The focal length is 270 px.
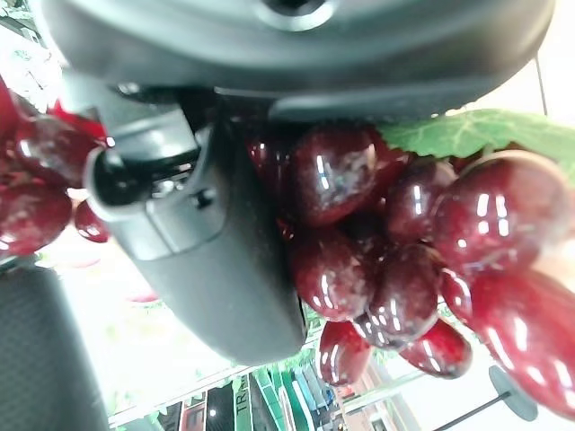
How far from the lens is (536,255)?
0.06 metres

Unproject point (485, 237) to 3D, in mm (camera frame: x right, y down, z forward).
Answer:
(49, 3, 65)

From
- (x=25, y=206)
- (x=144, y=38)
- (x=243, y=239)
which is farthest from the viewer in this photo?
(x=25, y=206)

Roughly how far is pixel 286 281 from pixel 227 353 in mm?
34

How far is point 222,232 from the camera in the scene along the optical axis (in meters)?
0.06

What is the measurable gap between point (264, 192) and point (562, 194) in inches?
2.84

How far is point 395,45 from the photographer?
0.151ft

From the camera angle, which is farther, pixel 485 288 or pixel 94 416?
pixel 94 416

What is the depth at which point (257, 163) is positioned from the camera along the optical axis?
8.4 cm

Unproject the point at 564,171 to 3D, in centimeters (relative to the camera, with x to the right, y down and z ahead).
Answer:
(7.0, -1.3, 6.5)

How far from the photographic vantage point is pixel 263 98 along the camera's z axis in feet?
0.20

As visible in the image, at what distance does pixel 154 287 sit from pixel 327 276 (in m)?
0.05

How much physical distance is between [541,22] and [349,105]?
0.119 ft

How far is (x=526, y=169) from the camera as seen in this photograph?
0.06 metres

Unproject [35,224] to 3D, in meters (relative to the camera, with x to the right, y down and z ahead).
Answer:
(-0.093, 0.001, 0.100)

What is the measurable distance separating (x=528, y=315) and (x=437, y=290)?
0.086 ft

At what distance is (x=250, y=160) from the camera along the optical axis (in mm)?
73

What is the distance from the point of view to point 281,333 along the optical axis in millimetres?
90

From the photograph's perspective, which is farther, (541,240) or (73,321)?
(73,321)

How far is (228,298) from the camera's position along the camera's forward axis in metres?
0.07

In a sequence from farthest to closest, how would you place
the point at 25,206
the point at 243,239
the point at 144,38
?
the point at 25,206
the point at 243,239
the point at 144,38

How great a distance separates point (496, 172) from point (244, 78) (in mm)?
63

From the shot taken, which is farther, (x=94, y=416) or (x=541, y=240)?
(x=94, y=416)
